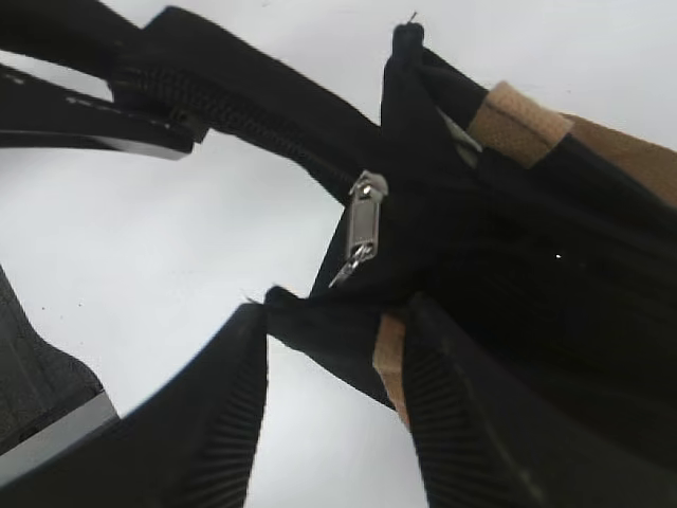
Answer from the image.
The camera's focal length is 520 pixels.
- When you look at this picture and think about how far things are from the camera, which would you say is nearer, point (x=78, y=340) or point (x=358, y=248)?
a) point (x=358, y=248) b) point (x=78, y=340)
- a
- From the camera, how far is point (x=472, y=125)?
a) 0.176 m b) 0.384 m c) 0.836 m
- a
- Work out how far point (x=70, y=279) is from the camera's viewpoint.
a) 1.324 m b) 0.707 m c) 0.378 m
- c
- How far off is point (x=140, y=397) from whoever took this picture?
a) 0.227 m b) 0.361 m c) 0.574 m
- b
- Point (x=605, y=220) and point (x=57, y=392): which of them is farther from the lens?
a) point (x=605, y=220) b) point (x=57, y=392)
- b
